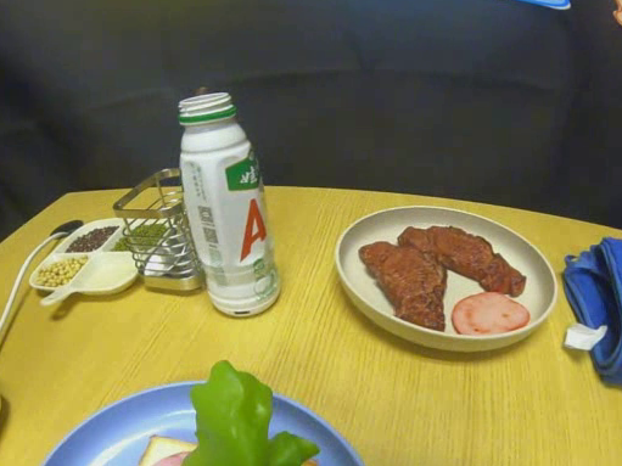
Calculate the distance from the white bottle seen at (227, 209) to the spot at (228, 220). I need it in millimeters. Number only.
10
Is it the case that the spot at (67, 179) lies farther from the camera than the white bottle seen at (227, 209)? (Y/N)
Y
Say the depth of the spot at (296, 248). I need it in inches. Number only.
17.4
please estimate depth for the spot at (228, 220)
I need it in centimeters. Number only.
28.6
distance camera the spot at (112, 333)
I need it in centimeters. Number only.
31.6
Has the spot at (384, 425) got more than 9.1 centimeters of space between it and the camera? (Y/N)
Y
